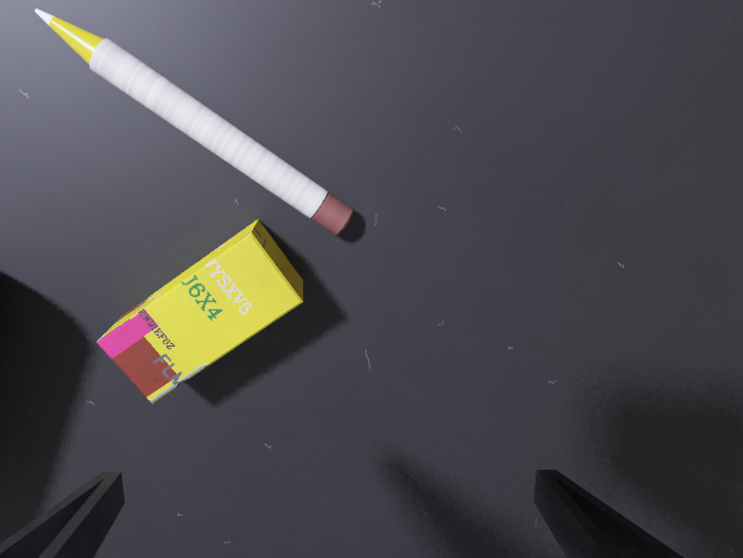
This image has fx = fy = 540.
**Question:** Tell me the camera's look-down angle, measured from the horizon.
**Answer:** approximately 73 degrees

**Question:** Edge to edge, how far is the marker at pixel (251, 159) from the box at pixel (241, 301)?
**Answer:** approximately 1.2cm

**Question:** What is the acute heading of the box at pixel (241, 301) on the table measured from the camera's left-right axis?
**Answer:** approximately 33 degrees

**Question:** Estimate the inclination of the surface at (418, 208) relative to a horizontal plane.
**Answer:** approximately 0 degrees

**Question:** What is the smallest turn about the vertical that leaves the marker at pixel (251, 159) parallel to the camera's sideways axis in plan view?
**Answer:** approximately 36 degrees

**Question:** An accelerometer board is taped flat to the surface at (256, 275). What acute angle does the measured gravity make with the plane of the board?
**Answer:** approximately 90 degrees

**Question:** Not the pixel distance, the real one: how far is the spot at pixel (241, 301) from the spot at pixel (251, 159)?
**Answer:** approximately 4.8cm

